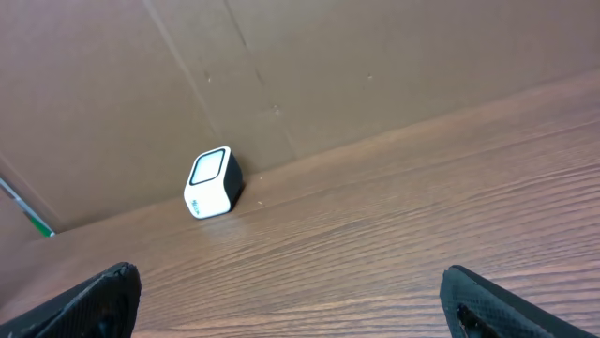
Which has the larger depth value, pixel column 346, row 248 or pixel column 158, row 212?
Pixel column 158, row 212
